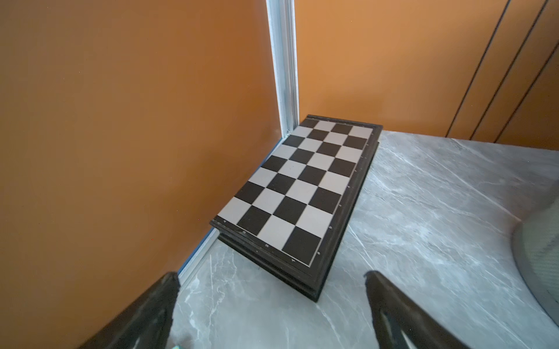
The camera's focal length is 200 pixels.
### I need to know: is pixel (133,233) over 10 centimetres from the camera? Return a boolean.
True

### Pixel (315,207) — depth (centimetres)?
26.2 centimetres

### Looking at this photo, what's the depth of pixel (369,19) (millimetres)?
351 millimetres

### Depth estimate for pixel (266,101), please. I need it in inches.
17.3 inches

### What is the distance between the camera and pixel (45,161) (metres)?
0.157 metres

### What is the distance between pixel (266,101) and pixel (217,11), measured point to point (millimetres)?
185 millimetres

